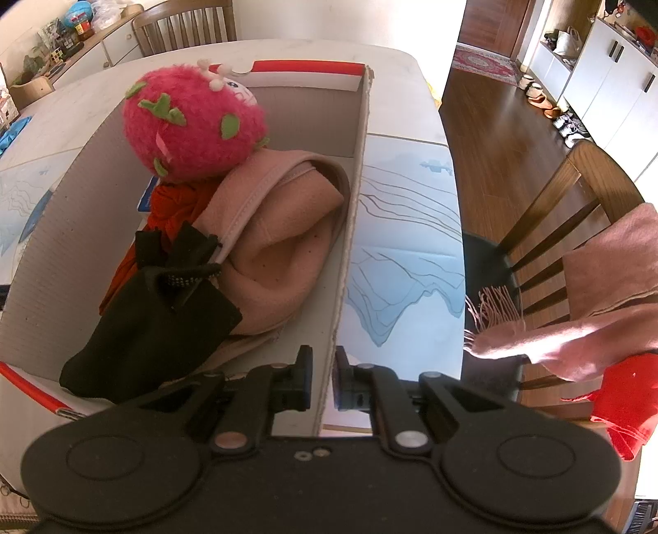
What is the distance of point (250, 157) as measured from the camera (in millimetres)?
179

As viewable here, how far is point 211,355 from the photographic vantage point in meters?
0.166

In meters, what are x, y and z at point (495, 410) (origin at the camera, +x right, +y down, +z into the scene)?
(0.045, 0.034, 0.066)

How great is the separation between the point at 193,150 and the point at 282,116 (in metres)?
0.134

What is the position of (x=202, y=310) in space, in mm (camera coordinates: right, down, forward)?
(-66, 16, 157)

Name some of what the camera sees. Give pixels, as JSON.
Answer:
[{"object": "box", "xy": [350, 247]}]

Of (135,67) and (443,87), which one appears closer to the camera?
(135,67)

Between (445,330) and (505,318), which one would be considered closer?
(445,330)

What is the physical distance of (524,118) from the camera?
4.980 ft

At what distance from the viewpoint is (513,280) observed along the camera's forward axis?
577mm

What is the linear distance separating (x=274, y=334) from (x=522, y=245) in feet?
3.861

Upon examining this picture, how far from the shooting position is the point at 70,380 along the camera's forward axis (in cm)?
13.8

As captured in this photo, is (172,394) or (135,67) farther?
(135,67)

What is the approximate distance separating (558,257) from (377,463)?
1.442 meters

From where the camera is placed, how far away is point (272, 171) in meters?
0.180

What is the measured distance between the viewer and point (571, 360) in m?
0.343

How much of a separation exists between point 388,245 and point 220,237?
0.137 meters

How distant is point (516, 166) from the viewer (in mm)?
1300
